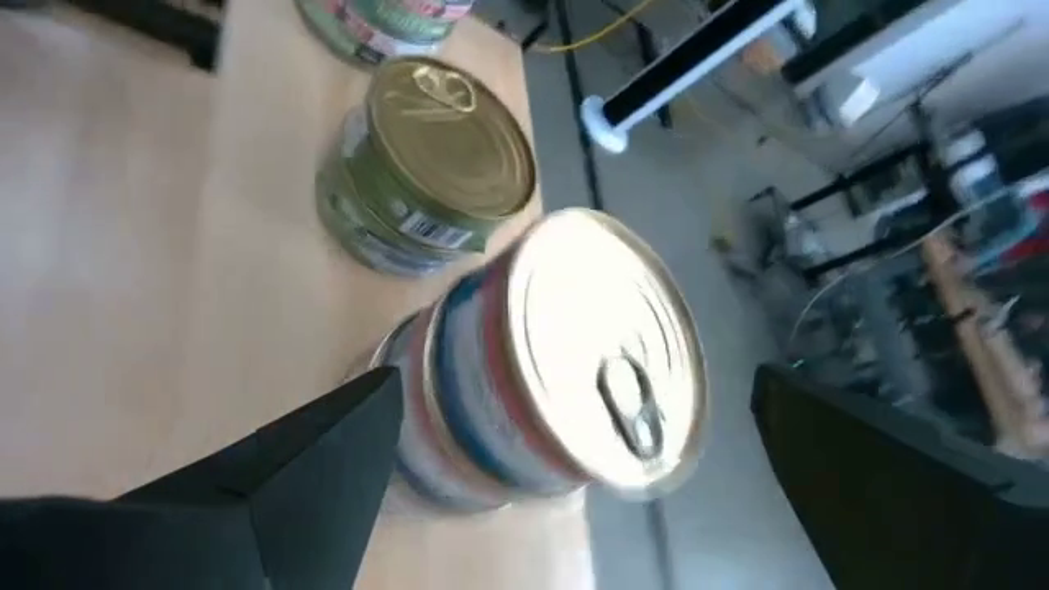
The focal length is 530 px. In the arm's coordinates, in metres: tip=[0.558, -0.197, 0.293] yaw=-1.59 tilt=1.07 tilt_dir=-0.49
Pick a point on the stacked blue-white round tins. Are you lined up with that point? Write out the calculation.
Stacked blue-white round tins: at (541, 377)
Going straight down, the gripper lands at: (227, 525)
Gap right in the image: about 0.013 m
Gap up in the image: about 0.014 m
Image right, in the arm's axes = (cos(yaw), sin(yaw)) = (cos(-1.59), sin(-1.59)) = (-0.019, -1.000)
Image up, in the arm's axes = (-sin(yaw), cos(yaw)) = (1.000, -0.019)
Move = gap right * image right + gap up * image up = 0.013 * (-0.019, -1.000) + 0.014 * (1.000, -0.019) = (0.014, -0.013) m
Goal = tip + move = (0.558, -0.197) + (0.014, -0.013) = (0.572, -0.210) m
Length of the move = sqrt(0.014^2 + (-0.013)^2) = 0.019 m
Lined up (within 0.02 m)? 0.019 < 0.02, so yes
